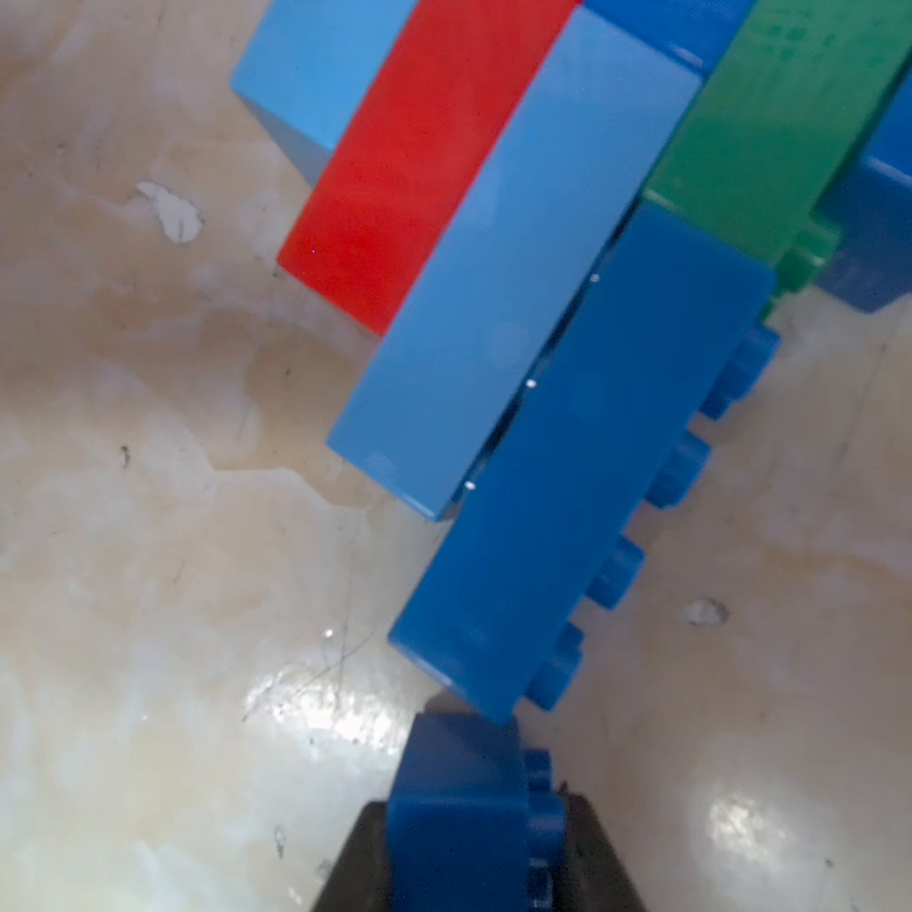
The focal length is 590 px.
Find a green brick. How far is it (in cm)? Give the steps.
Position in the image: (812, 66)
Opposite edges: (724, 55), (864, 138)
Apparent size = √((864 − 724)² + (138 − 55)²) = 163 px
True size ≈ 2.0 cm
Depth = focal length × true size ÷ apparent size = 590 × 2.0 ÷ 163 = 7.2 cm
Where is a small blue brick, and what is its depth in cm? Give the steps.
Position in the image: (595, 447)
Opposite edges: (451, 687), (725, 244)
Apparent size = √((725 − 451)² + (687 − 244)²) = 521 px
True size ≈ 6.4 cm
Depth = focal length × true size ÷ apparent size = 590 × 6.4 ÷ 521 = 7.2 cm
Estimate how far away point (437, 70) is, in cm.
8.1
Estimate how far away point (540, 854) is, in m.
0.079
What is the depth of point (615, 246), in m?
0.076
